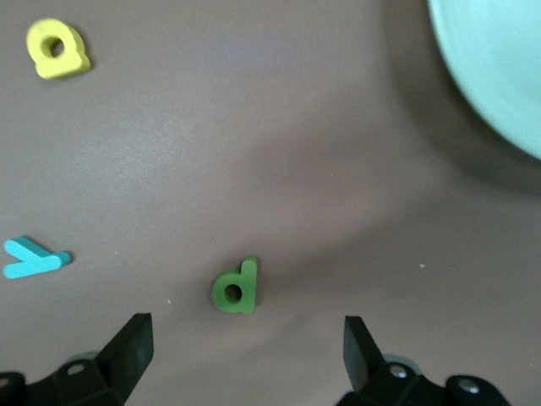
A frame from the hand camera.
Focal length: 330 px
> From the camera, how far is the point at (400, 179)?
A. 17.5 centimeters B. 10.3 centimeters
A.
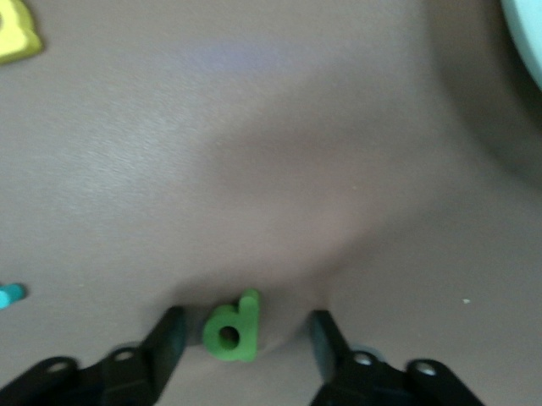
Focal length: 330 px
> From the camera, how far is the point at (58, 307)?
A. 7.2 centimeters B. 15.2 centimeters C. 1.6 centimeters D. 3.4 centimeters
B.
